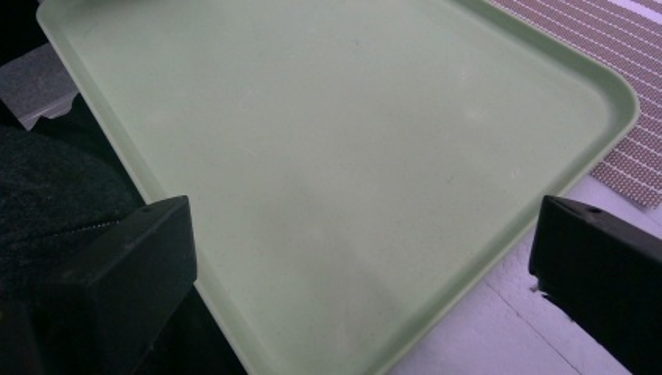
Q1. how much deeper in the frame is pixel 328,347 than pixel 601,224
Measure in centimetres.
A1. 8.0 cm.

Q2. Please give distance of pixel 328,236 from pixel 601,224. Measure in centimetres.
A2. 12.4 cm.

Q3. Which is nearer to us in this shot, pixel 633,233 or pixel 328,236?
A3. Pixel 633,233.

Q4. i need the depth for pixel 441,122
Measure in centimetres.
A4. 21.2 cm.

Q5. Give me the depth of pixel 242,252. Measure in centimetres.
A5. 17.9 cm.

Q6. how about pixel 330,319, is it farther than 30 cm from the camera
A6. No.

